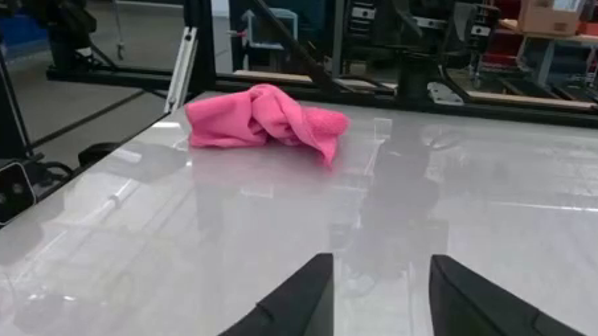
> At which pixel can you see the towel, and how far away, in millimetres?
(266, 122), 507mm
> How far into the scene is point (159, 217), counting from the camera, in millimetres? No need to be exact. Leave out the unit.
385
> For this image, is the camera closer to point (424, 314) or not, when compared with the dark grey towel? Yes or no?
Not visible.
